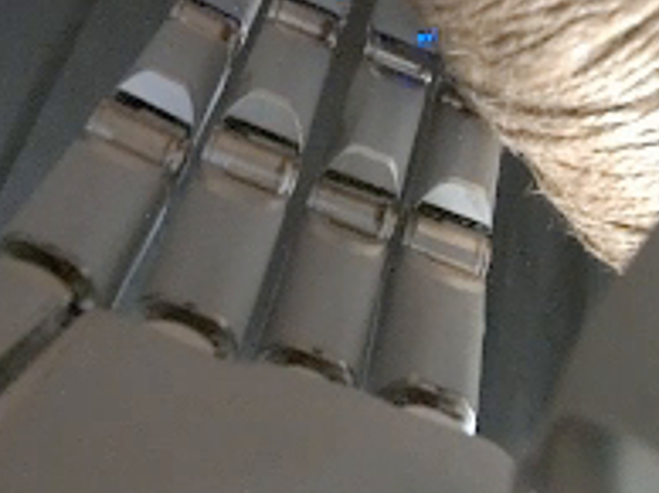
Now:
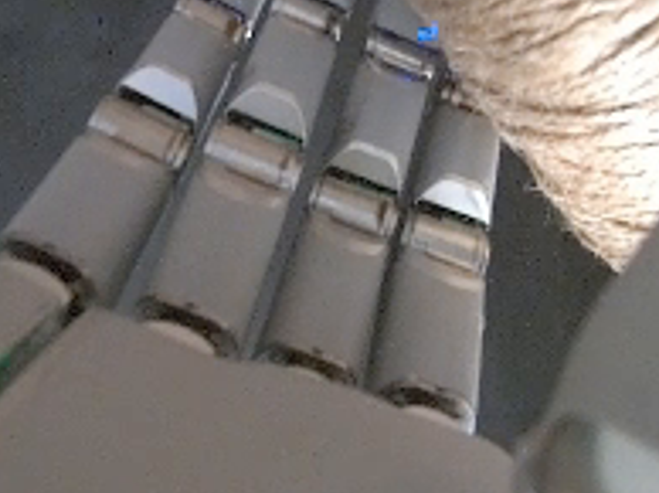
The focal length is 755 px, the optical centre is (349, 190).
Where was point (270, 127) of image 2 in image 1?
moved
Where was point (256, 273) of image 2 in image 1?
moved
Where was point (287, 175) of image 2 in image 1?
moved
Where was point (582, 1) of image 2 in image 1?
moved
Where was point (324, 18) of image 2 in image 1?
moved
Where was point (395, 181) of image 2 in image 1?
moved
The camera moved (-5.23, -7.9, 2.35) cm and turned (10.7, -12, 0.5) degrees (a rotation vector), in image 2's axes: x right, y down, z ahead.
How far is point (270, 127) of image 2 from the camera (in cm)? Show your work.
In image 1: it moved, so can't triangulate
Depth by eye: about 12.7 cm
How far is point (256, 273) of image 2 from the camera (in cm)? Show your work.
In image 1: it moved, so can't triangulate
Depth by eye: about 11.0 cm
